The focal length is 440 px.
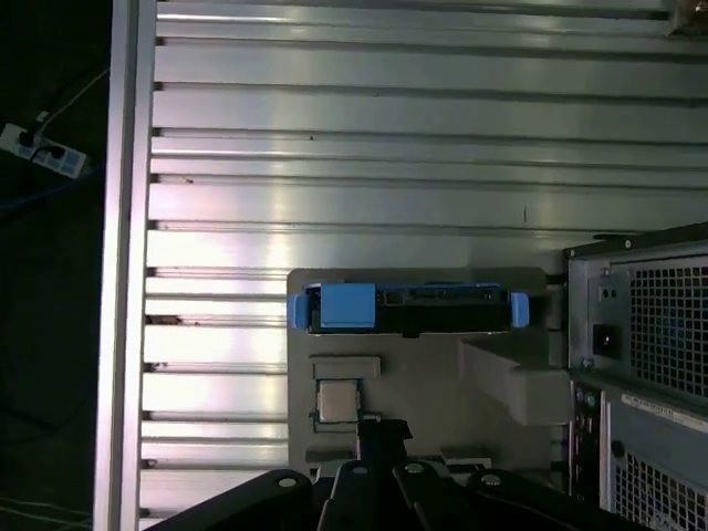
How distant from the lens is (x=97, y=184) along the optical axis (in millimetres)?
1187

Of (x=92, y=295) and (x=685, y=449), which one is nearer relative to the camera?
(x=685, y=449)

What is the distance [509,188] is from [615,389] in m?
0.180

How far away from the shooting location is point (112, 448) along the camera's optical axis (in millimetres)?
361

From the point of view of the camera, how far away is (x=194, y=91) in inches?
14.88

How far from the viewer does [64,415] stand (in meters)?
1.156

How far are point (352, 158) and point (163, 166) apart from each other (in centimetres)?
16.2

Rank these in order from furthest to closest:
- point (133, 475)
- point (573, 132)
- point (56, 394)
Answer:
1. point (56, 394)
2. point (573, 132)
3. point (133, 475)

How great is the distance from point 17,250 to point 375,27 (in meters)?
1.216

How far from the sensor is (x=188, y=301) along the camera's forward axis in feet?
1.212

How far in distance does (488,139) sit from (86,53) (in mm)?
1305

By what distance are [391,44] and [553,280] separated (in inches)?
9.83

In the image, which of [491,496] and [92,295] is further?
[92,295]

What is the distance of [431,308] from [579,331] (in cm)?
21.1

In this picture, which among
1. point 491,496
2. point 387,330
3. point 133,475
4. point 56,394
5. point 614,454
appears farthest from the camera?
point 56,394

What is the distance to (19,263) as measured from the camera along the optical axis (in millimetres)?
1164

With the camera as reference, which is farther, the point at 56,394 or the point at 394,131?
the point at 56,394

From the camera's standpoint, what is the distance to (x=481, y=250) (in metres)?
0.376

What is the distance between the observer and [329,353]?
360 millimetres

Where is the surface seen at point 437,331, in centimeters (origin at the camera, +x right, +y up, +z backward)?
(4.3, -3.0, -21.7)

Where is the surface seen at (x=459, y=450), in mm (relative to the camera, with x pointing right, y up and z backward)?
(89, -148, -360)

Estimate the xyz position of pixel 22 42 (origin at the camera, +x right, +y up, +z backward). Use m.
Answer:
(-0.918, 0.637, -1.215)

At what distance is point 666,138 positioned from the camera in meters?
0.387
